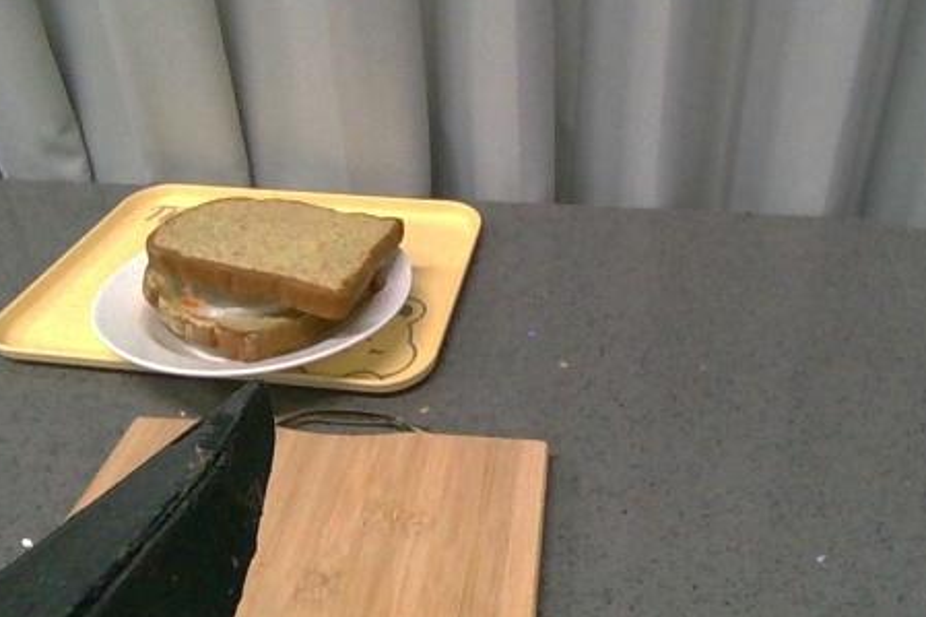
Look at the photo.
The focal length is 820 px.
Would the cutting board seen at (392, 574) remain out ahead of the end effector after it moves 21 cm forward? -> no
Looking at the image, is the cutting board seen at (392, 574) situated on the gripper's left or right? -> left
